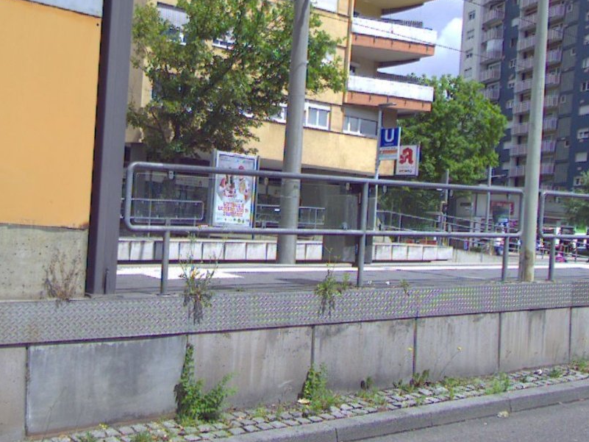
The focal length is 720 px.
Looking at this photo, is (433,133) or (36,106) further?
(433,133)

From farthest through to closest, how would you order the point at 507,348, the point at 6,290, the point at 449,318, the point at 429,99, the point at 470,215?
the point at 470,215
the point at 429,99
the point at 507,348
the point at 449,318
the point at 6,290

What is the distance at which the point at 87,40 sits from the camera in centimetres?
460

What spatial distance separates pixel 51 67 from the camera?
441cm

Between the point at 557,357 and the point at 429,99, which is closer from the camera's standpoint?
the point at 557,357

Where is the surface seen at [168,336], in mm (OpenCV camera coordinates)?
(-889, 784, 5015)

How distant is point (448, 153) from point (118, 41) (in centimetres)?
4317

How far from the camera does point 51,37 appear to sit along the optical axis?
4436 millimetres

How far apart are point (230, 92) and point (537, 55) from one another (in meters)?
18.6

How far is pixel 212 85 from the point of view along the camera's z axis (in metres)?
26.2

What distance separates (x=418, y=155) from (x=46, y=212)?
42.7 metres

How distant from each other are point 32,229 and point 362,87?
33.8 metres

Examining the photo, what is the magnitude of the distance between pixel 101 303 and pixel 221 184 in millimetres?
14240

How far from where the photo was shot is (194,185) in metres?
37.0

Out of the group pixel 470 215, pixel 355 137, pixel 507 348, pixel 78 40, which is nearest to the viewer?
pixel 78 40

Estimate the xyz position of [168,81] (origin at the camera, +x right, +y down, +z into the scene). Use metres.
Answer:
(-4.46, -4.74, 25.30)

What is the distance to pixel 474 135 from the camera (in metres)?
48.0

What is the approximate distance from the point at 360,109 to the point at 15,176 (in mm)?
34496

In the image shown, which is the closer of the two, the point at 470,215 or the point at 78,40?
the point at 78,40

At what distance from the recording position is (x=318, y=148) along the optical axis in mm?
36171

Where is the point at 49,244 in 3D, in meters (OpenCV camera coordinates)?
(-1.55, 0.15, 4.43)

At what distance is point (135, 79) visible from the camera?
2985cm

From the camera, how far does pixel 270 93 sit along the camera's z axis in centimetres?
2898
